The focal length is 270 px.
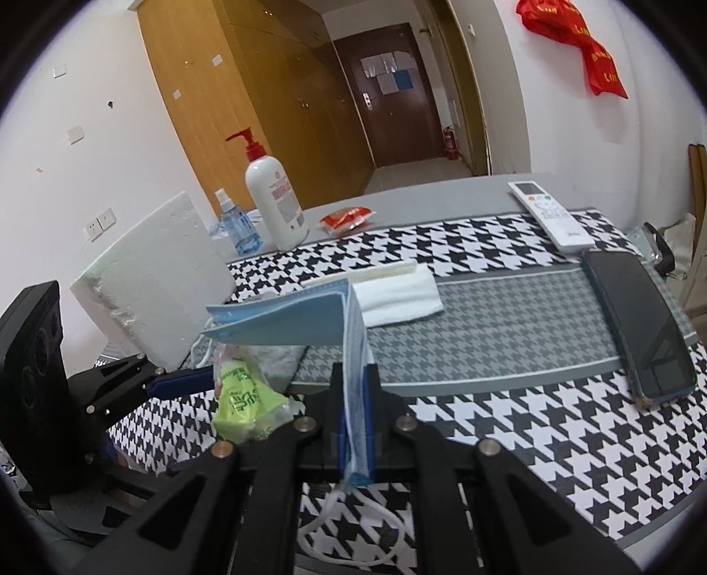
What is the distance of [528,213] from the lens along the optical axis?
0.287 m

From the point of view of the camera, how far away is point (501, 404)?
0.142 m

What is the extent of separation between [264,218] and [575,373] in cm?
40.1

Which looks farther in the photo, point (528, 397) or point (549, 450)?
point (528, 397)

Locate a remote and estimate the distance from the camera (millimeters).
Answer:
(550, 216), 235 millimeters

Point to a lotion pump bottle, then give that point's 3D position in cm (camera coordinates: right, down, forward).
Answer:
[276,208], at (-11.0, -13.2, 35.9)

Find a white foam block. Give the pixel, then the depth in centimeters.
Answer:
(155, 274), 24.1 centimeters

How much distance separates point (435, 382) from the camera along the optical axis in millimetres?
171

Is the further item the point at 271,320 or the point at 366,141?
the point at 366,141

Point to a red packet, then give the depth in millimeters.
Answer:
(347, 219), 367 millimeters

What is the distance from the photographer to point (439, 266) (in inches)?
10.29

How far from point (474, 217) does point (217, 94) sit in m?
1.532

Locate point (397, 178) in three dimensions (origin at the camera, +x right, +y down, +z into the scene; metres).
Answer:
(0.504, -1.435, 2.928)

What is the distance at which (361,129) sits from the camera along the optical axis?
10.203 ft

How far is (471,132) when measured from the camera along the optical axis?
204.9 cm

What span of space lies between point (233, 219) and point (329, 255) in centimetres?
20.3

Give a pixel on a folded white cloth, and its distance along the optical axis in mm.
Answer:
(398, 296), 234 mm

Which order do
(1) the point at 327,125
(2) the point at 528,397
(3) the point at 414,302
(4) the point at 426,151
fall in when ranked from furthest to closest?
(4) the point at 426,151 → (1) the point at 327,125 → (3) the point at 414,302 → (2) the point at 528,397

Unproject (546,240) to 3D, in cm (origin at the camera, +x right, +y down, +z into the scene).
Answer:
(21.3, -6.7, 23.9)

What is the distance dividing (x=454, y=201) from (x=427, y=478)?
0.392 m

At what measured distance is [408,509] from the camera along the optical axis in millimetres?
113

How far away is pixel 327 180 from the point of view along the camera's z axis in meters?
1.945

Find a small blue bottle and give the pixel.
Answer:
(237,225)
